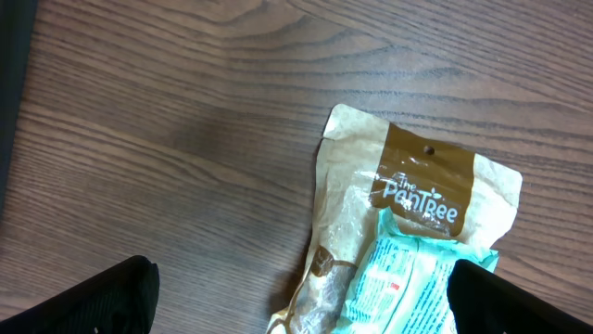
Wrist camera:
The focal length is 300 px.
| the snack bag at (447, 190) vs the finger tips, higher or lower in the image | higher |
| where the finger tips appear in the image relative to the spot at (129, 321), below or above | above |
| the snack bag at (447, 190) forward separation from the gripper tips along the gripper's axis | 4.4 in |
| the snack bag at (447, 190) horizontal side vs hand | right |
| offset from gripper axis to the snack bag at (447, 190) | 4.2 in to the right and 1.3 in down |
